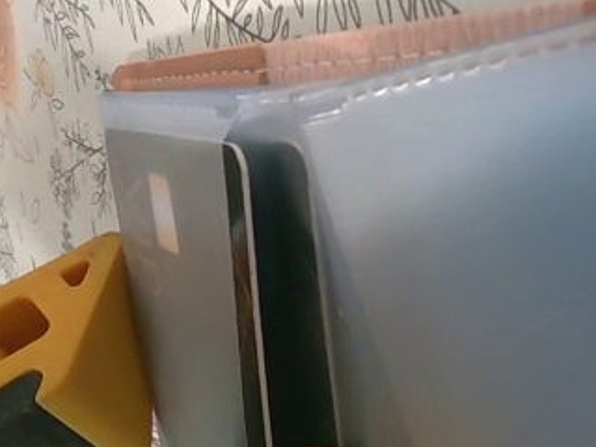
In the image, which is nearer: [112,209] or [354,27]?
[354,27]

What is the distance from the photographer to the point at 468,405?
7.6cm

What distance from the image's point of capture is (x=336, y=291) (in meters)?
0.087

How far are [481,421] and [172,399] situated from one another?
0.213 feet

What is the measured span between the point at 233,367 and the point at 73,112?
0.096m

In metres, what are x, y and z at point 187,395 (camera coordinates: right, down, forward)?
(-0.018, 0.028, 0.117)

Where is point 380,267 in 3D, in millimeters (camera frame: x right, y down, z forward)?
(9, 5, 80)

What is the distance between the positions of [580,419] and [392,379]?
0.023 meters

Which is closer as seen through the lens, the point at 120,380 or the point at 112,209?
the point at 120,380

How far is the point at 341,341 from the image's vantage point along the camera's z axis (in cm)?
8.8

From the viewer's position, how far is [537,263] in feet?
0.215

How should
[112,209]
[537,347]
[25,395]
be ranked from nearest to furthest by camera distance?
1. [537,347]
2. [25,395]
3. [112,209]

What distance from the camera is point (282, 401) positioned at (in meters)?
0.094

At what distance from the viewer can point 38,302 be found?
0.120m

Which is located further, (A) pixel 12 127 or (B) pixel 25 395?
(A) pixel 12 127

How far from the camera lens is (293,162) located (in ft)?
0.281

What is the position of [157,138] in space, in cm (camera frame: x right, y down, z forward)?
(-2.1, -1.3, 10.9)

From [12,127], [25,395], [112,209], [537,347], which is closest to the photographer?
[537,347]

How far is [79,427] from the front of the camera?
0.113 meters

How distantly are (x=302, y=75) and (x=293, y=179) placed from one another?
1.5cm

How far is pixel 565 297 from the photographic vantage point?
0.210 feet
